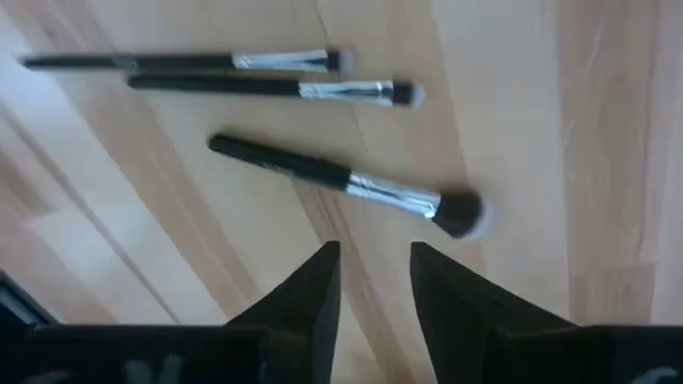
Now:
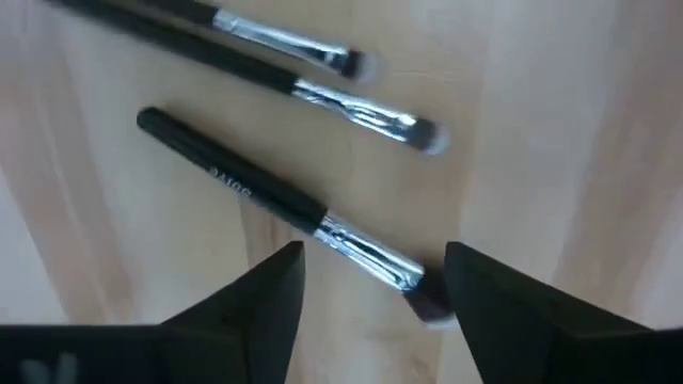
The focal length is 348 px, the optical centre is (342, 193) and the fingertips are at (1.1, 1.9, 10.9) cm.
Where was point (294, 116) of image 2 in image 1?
[309, 111]
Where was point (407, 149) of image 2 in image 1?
[397, 109]
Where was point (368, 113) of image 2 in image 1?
[358, 92]
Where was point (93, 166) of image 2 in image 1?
[198, 189]
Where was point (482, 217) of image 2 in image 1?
[479, 137]
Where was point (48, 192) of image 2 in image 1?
[177, 213]
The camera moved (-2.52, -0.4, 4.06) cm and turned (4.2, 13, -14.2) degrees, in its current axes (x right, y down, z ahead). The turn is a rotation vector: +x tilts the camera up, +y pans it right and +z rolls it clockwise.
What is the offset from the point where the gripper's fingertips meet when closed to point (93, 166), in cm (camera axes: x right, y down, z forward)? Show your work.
Match in image 1: (198, 189)
Lens distortion: small
With the camera's turn undone = (198, 189) rotated by (-4.2, -13, 14.2) degrees = (98, 165)
Shift in x = 98 - 93 = 5 px, too small to triangulate
Depth by eye: about 13.5 cm
Right of the camera: about -9.8 cm
Down from the camera: about -1.1 cm
Offset = (right, down, depth) - fingertips = (-9.8, -1.1, 13.5) - (1.1, 1.9, 10.9) = (-10.9, -3.0, 2.6) cm
Would the fingertips close on that exact spot? no
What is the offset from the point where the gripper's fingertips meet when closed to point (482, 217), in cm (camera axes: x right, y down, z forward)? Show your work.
Match in image 1: (479, 137)
Lens distortion: small
With the camera's turn undone = (479, 137) rotated by (-4.2, -13, 14.2) degrees = (400, 189)
Shift in x = 400 - 482 = -82 px
Pixels from centre = 400 - 342 = 58 px
Depth = (focal length * move right - pixels from centre * move ahead) / shift = (348 * (-2.52) - 58 * 4.06) / (-82) = (-876.96 - 235.48) / (-82) = -1112.44 / (-82) = 13.6 cm
Right of the camera = (x - centre x) * depth / focal length = (482 - 342) * 13.6 / 348 = 5.5 cm
Down from the camera = (y - centre y) * depth / focal length = (217 - 193) * 13.6 / 348 = 0.9 cm
Offset = (right, down, depth) - fingertips = (5.5, 0.9, 13.6) - (1.1, 1.9, 10.9) = (4.4, -1.0, 2.7) cm
Would the fingertips close on that exact spot? no
